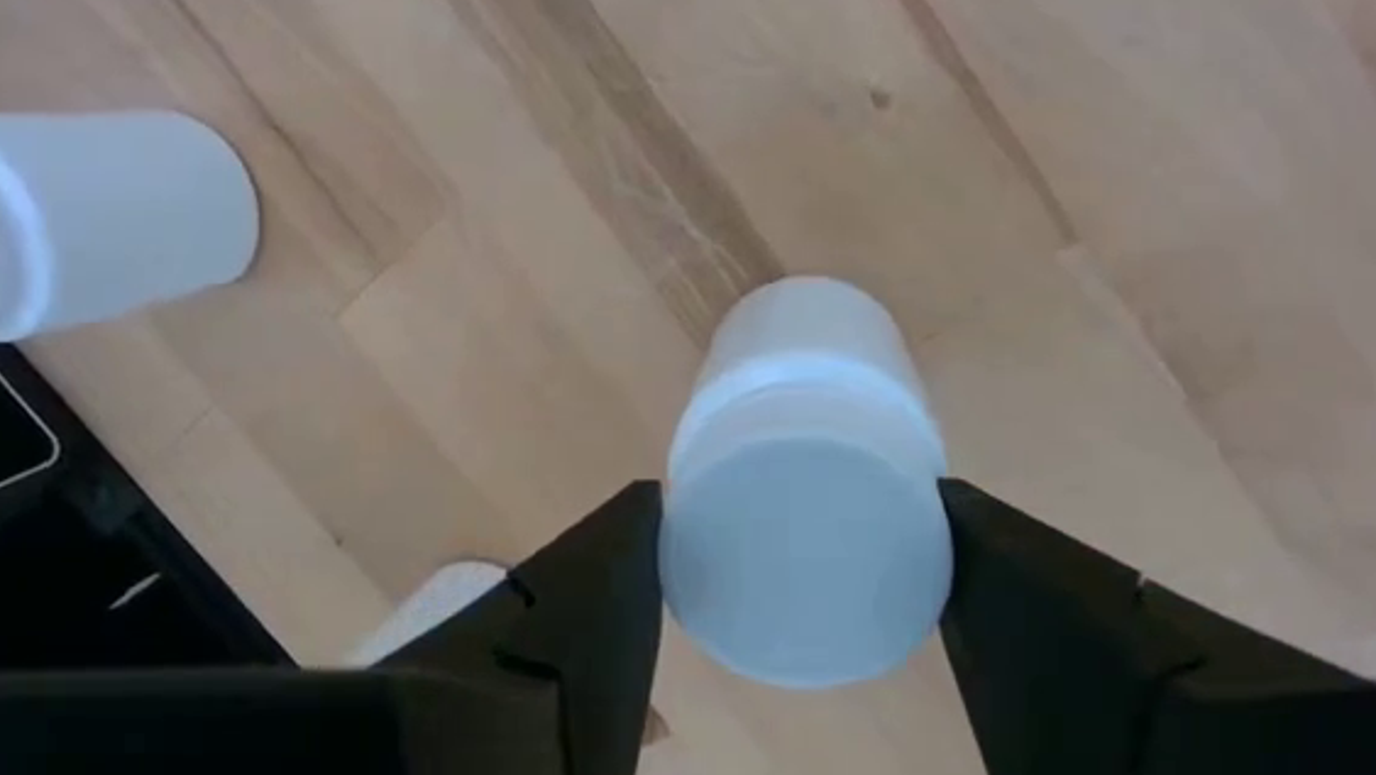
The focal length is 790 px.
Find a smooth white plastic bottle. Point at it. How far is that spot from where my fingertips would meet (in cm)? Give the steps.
Where the fingertips would meet: at (791, 510), depth ≈ 10.9 cm
Smooth white plastic bottle: at (94, 213), depth ≈ 14.2 cm
Ahead = object depth - fingertip depth = 14.2 - 10.9 = 3.3 cm
Right of the fingertips ≈ -12.3 cm
Down from the fingertips ≈ -4.8 cm
Straight-line distance = sqrt(ahead^2 + right^2 + down^2) = sqrt(3.3^2 + (-12.3)^2 + (-4.8)^2) = 13.6 cm
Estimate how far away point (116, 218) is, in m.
0.15
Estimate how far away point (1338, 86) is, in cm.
12.7
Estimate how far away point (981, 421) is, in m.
0.16
